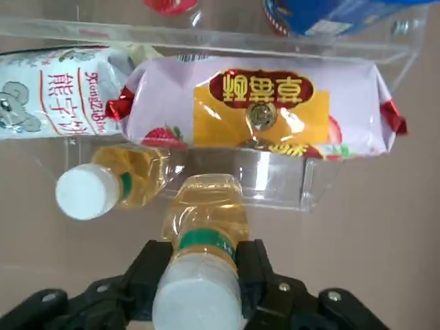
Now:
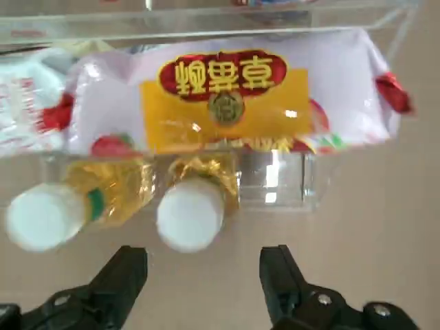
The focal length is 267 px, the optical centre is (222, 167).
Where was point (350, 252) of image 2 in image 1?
[337, 252]
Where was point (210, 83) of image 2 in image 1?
[251, 94]
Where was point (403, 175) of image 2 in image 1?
[391, 188]
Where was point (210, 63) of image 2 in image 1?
[252, 78]
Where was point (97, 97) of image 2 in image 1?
[155, 96]
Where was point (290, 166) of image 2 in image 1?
[292, 170]
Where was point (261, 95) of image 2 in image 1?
[291, 109]
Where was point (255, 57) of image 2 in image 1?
[289, 77]
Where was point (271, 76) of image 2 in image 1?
[300, 94]
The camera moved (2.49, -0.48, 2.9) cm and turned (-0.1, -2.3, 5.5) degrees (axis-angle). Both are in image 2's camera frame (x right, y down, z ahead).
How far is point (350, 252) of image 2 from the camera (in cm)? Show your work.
Same point in image 1: (337, 252)
Lens distortion: small
With the camera's turn undone = (337, 252) rotated by (0.1, 2.3, -5.5) degrees = (358, 241)
Parallax in y = 241 - 252 = -11 px
Pixels from centre = 241 - 167 = 74 px
Depth = (focal length · move down - pixels from centre · move ahead) / parallax = (267 · (-0.48) - 74 · 2.9) / (-11) = (-128.16 - 214.6) / (-11) = -342.76 / (-11) = 31.2 cm
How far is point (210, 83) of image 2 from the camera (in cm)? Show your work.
Same point in image 1: (251, 94)
Lens distortion: small
With the camera's turn undone = (251, 94) rotated by (0.1, 2.3, -5.5) degrees = (255, 90)
Parallax in x = 255 - 210 = 45 px
Pixels from centre = 255 - 222 = 33 px
Depth = (focal length · move right - pixels from centre · move ahead) / parallax = (267 · 2.49 - 33 · 2.9) / 45 = (664.83 - 95.7) / 45 = 569.13 / 45 = 12.6 cm
